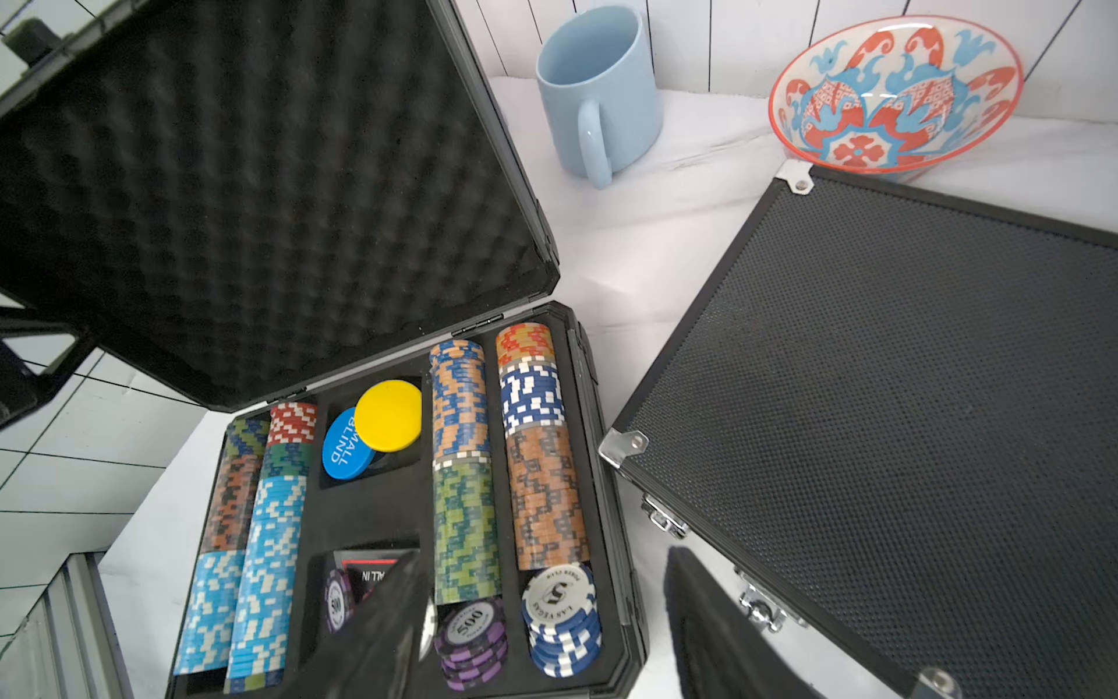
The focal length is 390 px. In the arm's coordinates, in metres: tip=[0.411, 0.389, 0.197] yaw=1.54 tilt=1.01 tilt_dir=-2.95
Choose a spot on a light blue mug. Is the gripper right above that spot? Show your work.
Light blue mug: at (595, 91)
Spot straight below the gripper: (646, 577)
Gap right in the image: about 0.011 m, after correcting for the viewing angle (in raw pixels, the point is left of the landing spot)
Gap up in the image: about 0.307 m
Image right, in the arm's axes = (cos(yaw), sin(yaw)) = (cos(1.54), sin(1.54)) = (0.031, 1.000)
Image up, in the arm's axes = (-sin(yaw), cos(yaw)) = (-1.000, 0.031)
Move = gap right * image right + gap up * image up = 0.011 * (0.031, 1.000) + 0.307 * (-1.000, 0.031) = (-0.307, 0.021) m
Goal = tip + move = (0.411, 0.389) + (-0.307, 0.021) = (0.104, 0.410) m
Length of the move = sqrt((-0.307)^2 + 0.021^2) = 0.308 m
Lined up (within 0.02 m)? 0.308 >= 0.02, so no
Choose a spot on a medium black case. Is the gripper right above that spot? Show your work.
Medium black case: at (877, 394)
Spot straight below the gripper: (646, 577)
Gap right in the image: about 0.124 m
Gap up in the image: about 0.070 m
Image right, in the arm's axes = (cos(yaw), sin(yaw)) = (cos(1.54), sin(1.54)) = (0.031, 1.000)
Image up, in the arm's axes = (-sin(yaw), cos(yaw)) = (-1.000, 0.031)
Move = gap right * image right + gap up * image up = 0.124 * (0.031, 1.000) + 0.070 * (-1.000, 0.031) = (-0.066, 0.126) m
Goal = tip + move = (0.411, 0.389) + (-0.066, 0.126) = (0.345, 0.515) m
Length of the move = sqrt((-0.066)^2 + 0.126^2) = 0.142 m
Lined up (within 0.02 m)? 0.142 >= 0.02, so no
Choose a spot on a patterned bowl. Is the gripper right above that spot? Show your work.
Patterned bowl: at (895, 91)
Spot straight below the gripper: (646, 577)
Gap right in the image: about 0.207 m
Gap up in the image: about 0.272 m
Image right, in the arm's axes = (cos(yaw), sin(yaw)) = (cos(1.54), sin(1.54)) = (0.031, 1.000)
Image up, in the arm's axes = (-sin(yaw), cos(yaw)) = (-1.000, 0.031)
Move = gap right * image right + gap up * image up = 0.207 * (0.031, 1.000) + 0.272 * (-1.000, 0.031) = (-0.266, 0.215) m
Goal = tip + move = (0.411, 0.389) + (-0.266, 0.215) = (0.145, 0.604) m
Length of the move = sqrt((-0.266)^2 + 0.215^2) = 0.342 m
Lined up (within 0.02 m)? 0.342 >= 0.02, so no
